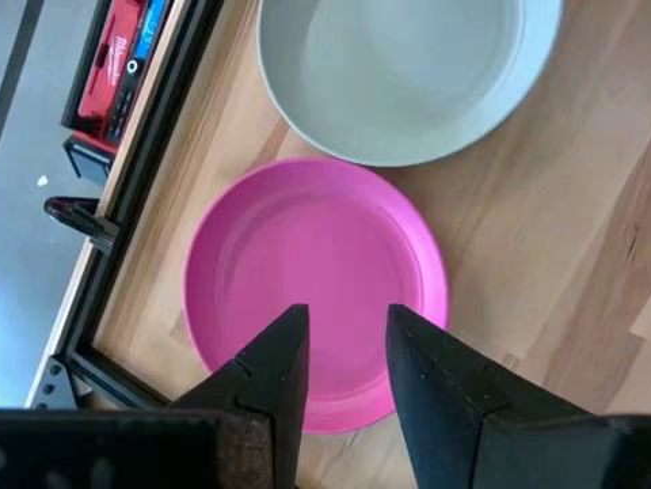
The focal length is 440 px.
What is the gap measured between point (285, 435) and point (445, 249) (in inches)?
10.22

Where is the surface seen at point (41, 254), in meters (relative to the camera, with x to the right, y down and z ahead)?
(-0.995, 0.036, 1.499)

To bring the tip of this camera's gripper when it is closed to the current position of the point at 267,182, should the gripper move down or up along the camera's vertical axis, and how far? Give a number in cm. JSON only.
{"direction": "up", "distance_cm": 6.5}

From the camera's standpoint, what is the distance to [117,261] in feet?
1.236

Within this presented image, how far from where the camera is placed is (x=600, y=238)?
0.928 feet

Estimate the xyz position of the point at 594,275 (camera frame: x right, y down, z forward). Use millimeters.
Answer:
(172, 20, 284)

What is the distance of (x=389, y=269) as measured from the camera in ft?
1.035

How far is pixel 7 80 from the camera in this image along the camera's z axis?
4.982 feet

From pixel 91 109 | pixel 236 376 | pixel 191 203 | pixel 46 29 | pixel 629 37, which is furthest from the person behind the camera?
pixel 46 29

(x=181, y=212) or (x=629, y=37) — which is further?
(x=181, y=212)

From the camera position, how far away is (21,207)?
1.520 meters

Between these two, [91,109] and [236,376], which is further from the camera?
[91,109]

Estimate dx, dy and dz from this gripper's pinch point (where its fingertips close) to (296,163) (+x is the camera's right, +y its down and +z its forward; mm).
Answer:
(-28, -77, 201)

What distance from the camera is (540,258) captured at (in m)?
0.293

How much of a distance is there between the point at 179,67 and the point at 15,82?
157.9cm

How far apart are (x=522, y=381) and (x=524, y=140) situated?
0.861 ft

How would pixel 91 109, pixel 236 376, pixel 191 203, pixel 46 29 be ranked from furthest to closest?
pixel 46 29 → pixel 91 109 → pixel 191 203 → pixel 236 376

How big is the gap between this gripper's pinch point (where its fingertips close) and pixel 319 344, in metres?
0.228

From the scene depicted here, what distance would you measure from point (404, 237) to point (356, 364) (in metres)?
0.100

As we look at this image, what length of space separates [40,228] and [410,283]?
62.68 inches

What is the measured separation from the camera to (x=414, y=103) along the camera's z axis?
308 millimetres

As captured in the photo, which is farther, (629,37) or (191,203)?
(191,203)

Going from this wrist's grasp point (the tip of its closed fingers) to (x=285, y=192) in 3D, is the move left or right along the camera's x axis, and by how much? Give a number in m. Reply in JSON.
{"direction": "left", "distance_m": 0.037}

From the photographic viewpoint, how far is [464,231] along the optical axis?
0.306 m

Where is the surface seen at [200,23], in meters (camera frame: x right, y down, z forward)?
(-0.099, -0.173, 0.343)

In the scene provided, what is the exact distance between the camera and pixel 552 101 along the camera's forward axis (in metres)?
0.289

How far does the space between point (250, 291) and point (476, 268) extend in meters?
0.169
